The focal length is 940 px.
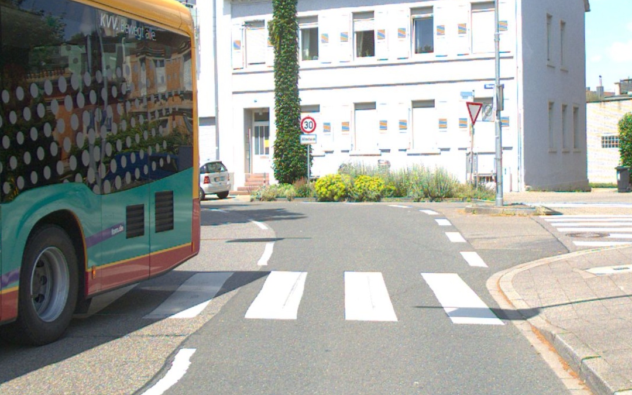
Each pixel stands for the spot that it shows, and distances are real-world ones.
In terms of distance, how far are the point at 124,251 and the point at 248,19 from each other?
33.2 metres

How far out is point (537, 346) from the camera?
25.9 feet

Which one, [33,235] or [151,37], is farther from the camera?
[151,37]

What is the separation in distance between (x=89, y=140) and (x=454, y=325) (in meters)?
3.66

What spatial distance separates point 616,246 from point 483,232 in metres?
2.84

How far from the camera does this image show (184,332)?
8.39m

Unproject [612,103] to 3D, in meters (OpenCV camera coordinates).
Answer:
(18.96, -5.72, 59.13)

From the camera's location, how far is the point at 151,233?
9.65 metres

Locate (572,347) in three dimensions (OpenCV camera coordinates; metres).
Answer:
(2.06, 1.15, 7.53)

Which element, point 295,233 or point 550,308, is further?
point 295,233

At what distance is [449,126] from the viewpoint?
3738 cm

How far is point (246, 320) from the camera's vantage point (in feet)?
28.9

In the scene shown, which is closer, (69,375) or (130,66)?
(69,375)

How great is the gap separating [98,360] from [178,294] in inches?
130

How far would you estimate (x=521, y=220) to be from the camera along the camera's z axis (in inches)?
758

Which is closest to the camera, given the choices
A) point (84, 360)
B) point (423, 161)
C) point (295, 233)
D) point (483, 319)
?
point (84, 360)

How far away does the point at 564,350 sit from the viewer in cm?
774

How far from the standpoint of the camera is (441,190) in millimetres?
30122

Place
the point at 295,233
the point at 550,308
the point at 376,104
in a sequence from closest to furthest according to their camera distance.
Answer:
the point at 550,308
the point at 295,233
the point at 376,104

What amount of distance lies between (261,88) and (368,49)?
6453 millimetres

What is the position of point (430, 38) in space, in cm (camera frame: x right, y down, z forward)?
(494, -651, 4023)

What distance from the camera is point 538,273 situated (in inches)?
476

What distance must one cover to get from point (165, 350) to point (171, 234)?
2.59 meters
